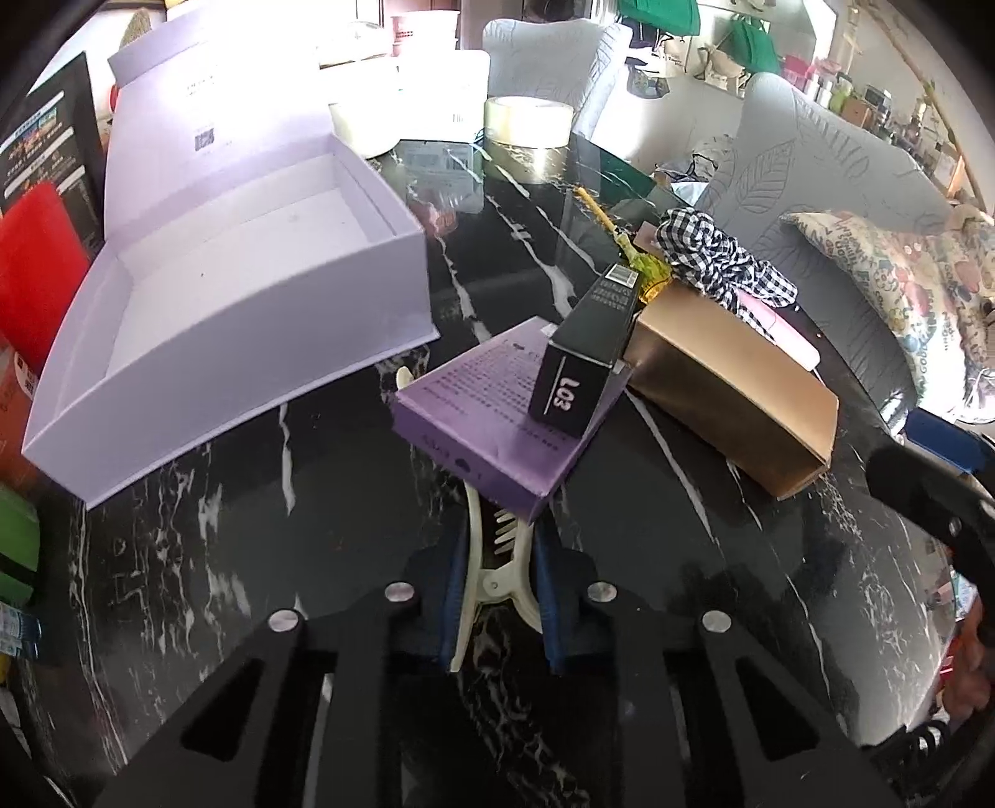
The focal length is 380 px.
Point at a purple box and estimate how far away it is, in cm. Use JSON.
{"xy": [464, 413], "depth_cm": 10.1}
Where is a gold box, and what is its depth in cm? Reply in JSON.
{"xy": [727, 383], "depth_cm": 12.4}
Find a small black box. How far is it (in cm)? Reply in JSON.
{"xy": [582, 355], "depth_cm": 9.2}
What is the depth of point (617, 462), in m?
0.146
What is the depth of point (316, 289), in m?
0.123
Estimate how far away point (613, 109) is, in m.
1.413
